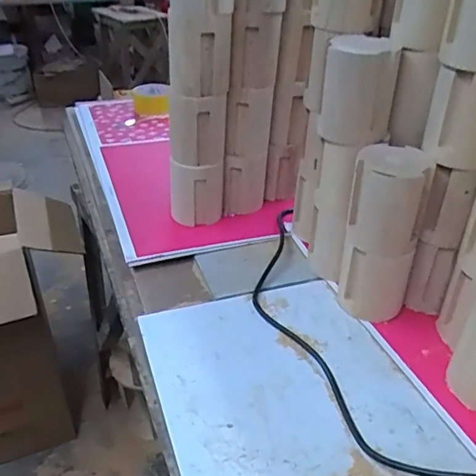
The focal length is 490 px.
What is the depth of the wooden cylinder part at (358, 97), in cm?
56.2
